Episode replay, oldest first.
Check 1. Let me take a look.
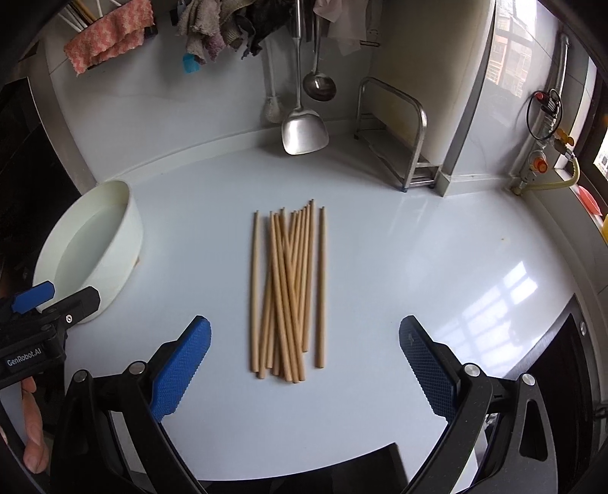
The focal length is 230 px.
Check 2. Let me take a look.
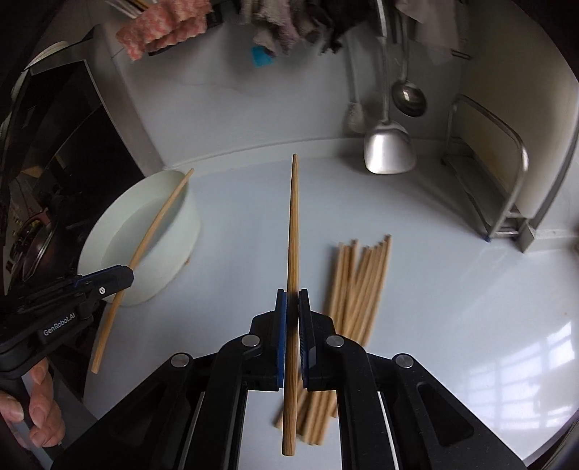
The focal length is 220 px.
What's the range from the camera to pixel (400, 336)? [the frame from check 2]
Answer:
It's roughly 20.6 cm from the lens.
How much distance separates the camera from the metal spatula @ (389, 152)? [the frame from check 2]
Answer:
The camera is 32.8 cm from the metal spatula @ (389, 152).
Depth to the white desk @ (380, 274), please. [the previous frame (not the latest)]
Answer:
I'd say 29.3 cm.
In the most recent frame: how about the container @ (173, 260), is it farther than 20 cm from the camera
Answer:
Yes
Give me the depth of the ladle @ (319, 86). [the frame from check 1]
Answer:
I'd say 35.2 cm.
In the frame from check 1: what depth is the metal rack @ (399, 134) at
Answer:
Estimated at 37.7 cm.
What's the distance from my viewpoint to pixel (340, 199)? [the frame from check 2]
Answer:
Somewhere near 34.7 cm.
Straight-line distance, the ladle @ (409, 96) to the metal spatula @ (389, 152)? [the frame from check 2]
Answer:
About 10.8 cm.
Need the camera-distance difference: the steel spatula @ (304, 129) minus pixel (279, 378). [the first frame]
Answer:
Approximately 18.2 cm.
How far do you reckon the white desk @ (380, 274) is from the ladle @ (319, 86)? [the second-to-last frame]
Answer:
About 35.7 cm apart.
